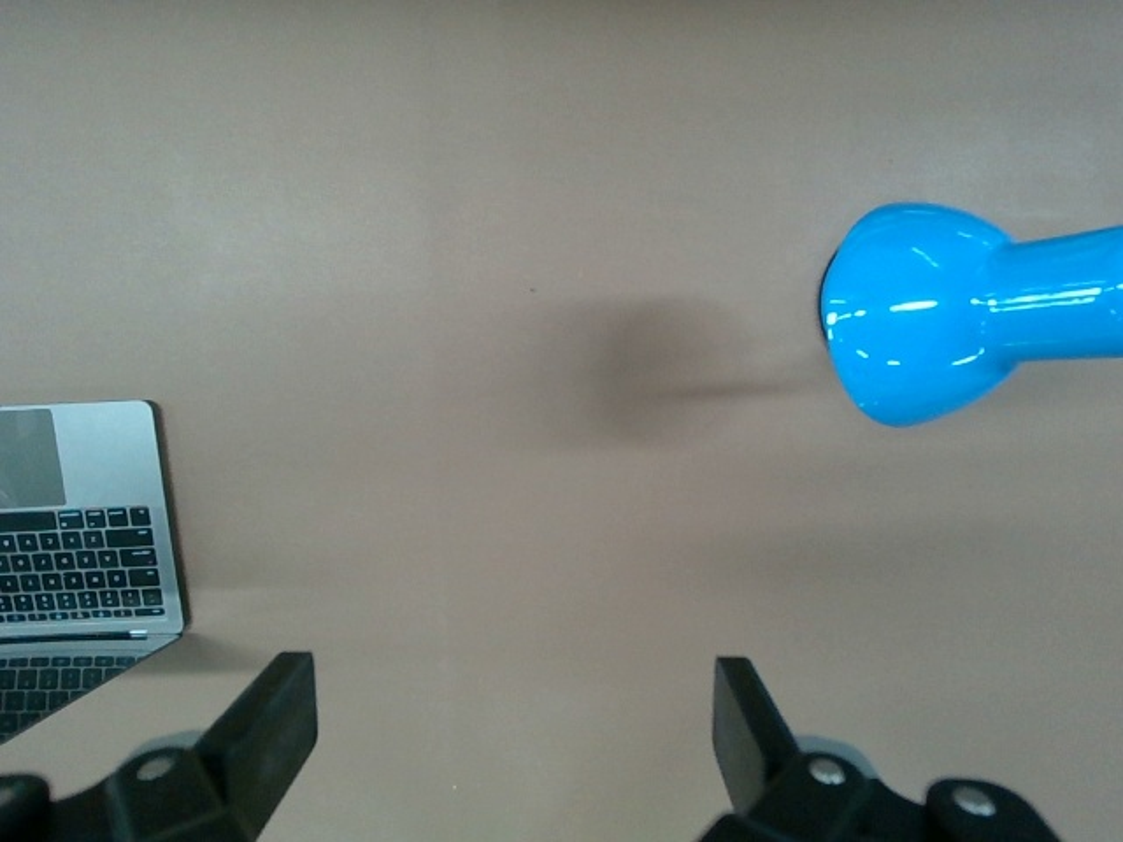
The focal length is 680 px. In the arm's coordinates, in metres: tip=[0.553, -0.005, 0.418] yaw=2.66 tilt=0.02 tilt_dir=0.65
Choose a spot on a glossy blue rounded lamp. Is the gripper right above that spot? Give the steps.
Glossy blue rounded lamp: at (934, 302)
Where the gripper would land: (552, 428)
Offset right in the image: about 0.188 m
Offset up in the image: about 0.093 m
Image right, in the arm's axes = (cos(yaw), sin(yaw)) = (cos(2.66), sin(2.66)) = (-0.886, 0.463)
Image up, in the arm's axes = (-sin(yaw), cos(yaw)) = (-0.463, -0.886)
Move = offset right * image right + offset up * image up = 0.188 * (-0.886, 0.463) + 0.093 * (-0.463, -0.886) = (-0.210, 0.005) m
New position = tip + move = (0.553, -0.005) + (-0.210, 0.005) = (0.343, 0.000) m
Length of the move = sqrt((-0.210)^2 + 0.005^2) = 0.210 m
Lined up (within 0.02 m)? 0.210 >= 0.02, so no
